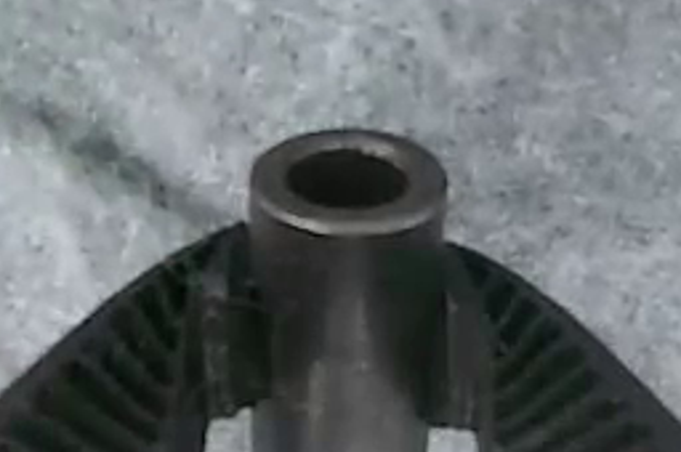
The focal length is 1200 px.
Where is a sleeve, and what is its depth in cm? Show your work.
Location: (344, 360)
Opposite edges: (202, 334), (486, 315)
Apparent span = sqrt((486 - 202)^2 + (334 - 315)^2) = 285 px
Physical span: about 2.7 cm
Distance = focal length * physical span / apparent span = 1200 * 2.7 / 285 = 11.4 cm
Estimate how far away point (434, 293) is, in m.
0.117
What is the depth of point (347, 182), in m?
0.123
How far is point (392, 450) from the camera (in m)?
0.120
